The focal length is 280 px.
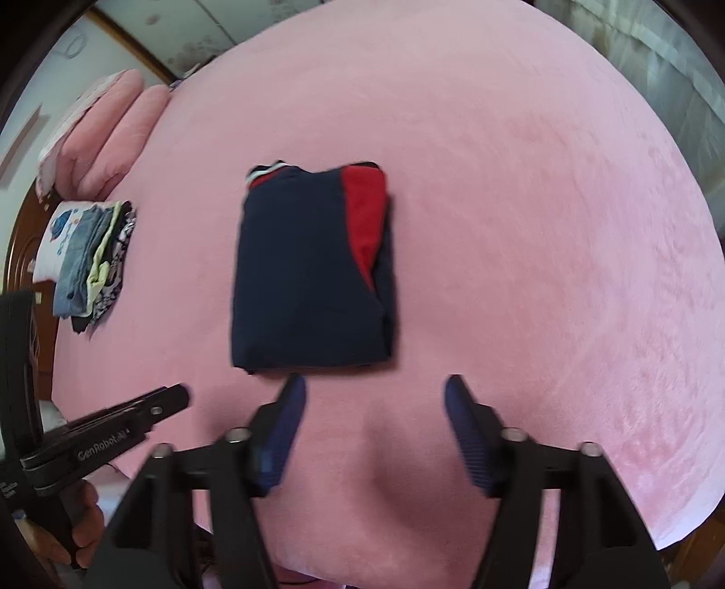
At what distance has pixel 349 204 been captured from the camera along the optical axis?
0.795 feet

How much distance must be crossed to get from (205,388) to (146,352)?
0.609ft

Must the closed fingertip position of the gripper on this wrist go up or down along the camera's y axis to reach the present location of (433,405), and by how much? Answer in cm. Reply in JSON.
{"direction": "down", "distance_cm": 4.0}

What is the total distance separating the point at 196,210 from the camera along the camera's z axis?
15.45 inches

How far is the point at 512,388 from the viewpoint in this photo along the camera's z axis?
195 mm

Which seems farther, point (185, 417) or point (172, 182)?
point (172, 182)

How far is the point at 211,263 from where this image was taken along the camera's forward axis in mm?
345

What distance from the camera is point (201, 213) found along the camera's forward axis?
385mm

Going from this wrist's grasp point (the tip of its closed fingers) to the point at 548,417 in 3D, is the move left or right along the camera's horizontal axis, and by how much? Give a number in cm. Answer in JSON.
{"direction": "right", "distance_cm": 13.9}

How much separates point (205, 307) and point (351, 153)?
0.275m

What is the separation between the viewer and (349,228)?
23.8 centimetres

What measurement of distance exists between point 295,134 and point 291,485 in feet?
1.482

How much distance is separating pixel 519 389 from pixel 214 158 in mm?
598

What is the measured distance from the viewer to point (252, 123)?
408 mm

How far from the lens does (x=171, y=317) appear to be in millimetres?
350

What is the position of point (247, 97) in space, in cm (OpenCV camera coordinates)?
(-29.9, -50.6, 46.5)

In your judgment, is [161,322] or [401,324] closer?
[401,324]

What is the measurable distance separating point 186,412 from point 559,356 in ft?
1.436

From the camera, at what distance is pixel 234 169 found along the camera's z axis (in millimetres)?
378

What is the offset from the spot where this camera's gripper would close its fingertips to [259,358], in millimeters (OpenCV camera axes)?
(-106, 7, 111)

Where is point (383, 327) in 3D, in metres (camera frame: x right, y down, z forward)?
(0.008, 0.014, 0.229)

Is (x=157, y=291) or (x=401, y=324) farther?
(x=157, y=291)

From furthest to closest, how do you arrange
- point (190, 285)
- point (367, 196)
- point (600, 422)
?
point (190, 285)
point (367, 196)
point (600, 422)

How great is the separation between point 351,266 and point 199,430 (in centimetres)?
29.1

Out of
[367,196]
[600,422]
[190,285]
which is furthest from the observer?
[190,285]

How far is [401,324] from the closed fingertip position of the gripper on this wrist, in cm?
11.1

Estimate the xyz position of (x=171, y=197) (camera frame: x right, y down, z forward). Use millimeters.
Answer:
(-432, -242, 446)
